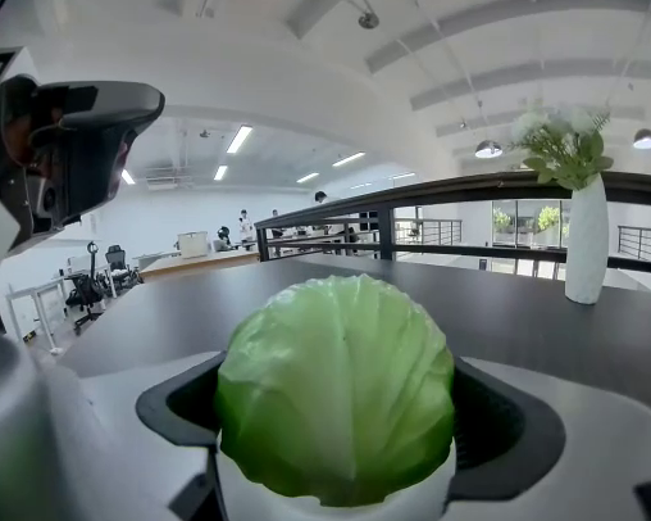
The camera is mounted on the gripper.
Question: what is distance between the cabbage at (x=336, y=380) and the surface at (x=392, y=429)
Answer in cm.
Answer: 3.5 cm

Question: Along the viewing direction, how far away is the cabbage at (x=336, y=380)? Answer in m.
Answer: 0.074 m

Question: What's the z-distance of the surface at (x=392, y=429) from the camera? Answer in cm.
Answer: 6.5 cm

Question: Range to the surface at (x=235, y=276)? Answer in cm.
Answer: 58.0 cm

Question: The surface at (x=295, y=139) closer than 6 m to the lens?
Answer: yes

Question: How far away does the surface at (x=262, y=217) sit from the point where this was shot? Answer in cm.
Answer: 696.0 cm

